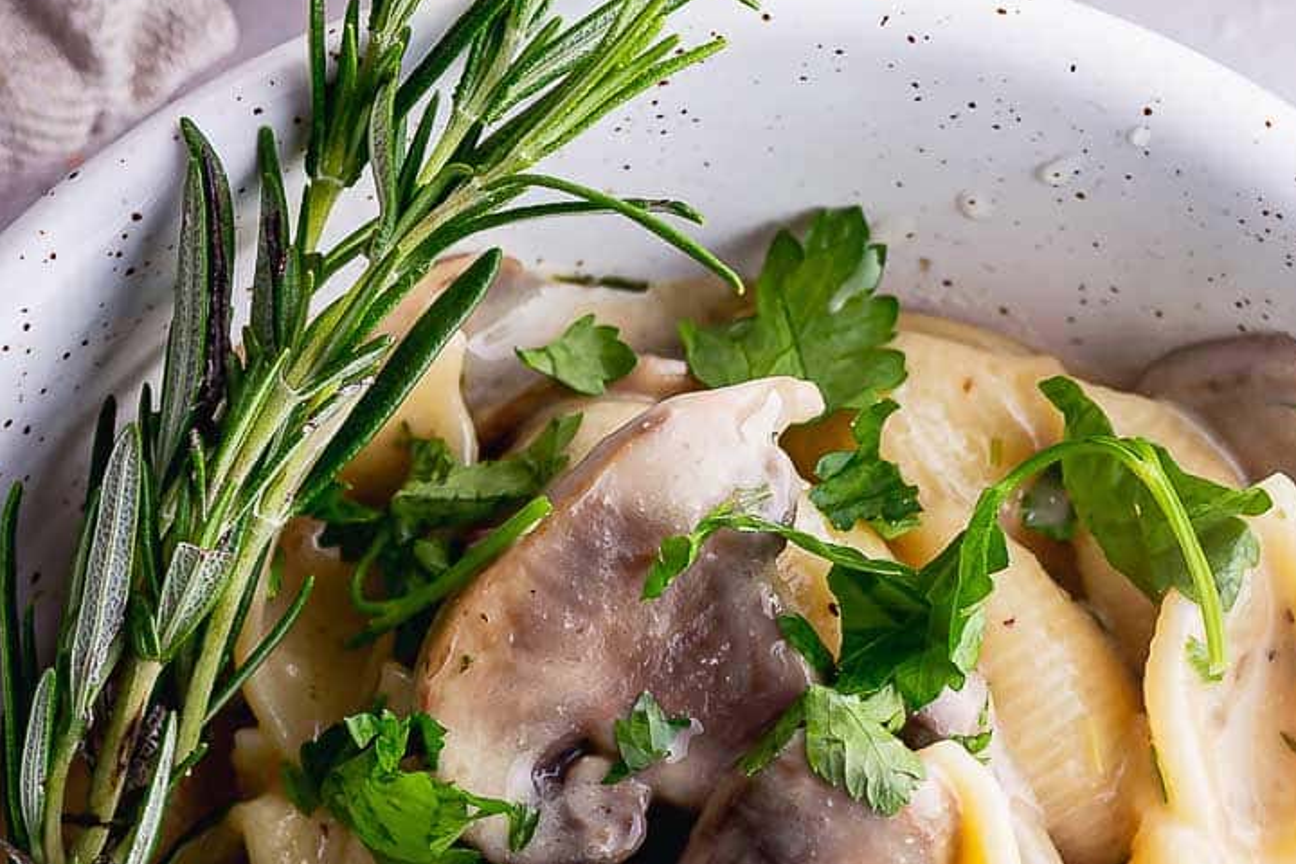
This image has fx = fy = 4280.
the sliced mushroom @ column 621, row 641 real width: 2.4 centimeters
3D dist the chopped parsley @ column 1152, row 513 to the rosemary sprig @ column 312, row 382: 7.1 centimeters
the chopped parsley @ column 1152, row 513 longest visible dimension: 2.4 centimeters
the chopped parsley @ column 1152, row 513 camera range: 34.7 centimeters
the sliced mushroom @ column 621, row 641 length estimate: 4.3 centimeters
